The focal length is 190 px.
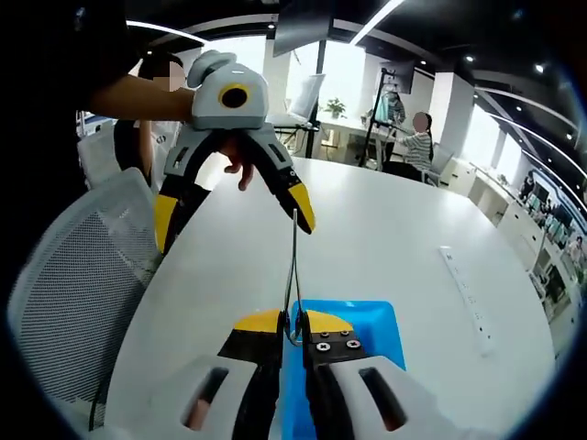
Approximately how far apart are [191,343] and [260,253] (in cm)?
18.3

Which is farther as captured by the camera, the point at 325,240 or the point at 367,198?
the point at 367,198

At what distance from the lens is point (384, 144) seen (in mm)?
2008

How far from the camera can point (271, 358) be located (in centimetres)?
6.1

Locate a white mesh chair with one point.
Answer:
(74, 302)

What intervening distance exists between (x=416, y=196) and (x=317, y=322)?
68.4 centimetres

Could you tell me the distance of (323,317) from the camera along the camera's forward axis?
0.319 ft

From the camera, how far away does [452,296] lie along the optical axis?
265 millimetres

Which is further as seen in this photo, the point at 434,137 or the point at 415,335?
the point at 434,137

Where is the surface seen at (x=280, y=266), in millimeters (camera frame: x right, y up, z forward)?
(-24, -67, 301)

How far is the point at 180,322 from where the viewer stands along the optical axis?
19.6 centimetres

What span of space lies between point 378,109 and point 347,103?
6.681ft

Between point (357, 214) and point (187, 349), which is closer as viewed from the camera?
point (187, 349)

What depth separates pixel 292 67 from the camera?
9.271ft

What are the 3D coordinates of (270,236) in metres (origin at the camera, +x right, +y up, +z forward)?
(-0.046, -0.024, 0.351)

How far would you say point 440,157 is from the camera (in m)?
1.626

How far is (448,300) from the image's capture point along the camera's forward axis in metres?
0.259

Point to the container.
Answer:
(378, 332)

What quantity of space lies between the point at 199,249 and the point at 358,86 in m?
4.002
